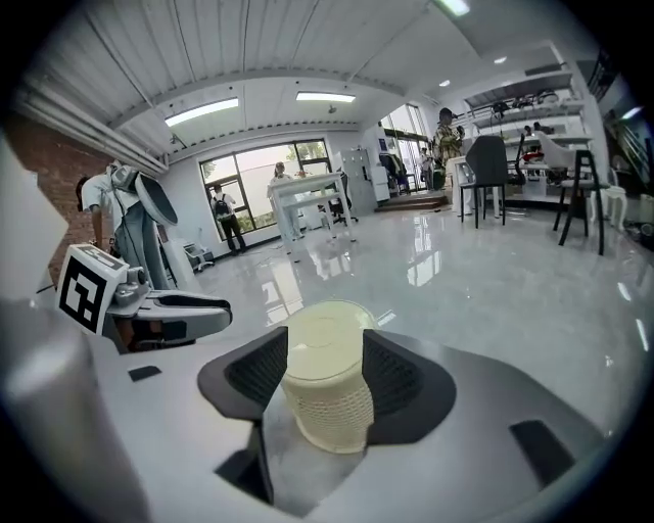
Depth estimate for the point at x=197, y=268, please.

2.66 m

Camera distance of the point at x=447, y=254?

0.86 m

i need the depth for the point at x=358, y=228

2.48 m

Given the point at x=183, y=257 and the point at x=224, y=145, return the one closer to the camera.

the point at x=183, y=257

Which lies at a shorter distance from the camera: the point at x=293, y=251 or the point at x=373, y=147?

the point at x=293, y=251

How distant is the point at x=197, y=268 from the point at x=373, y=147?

5.95 m

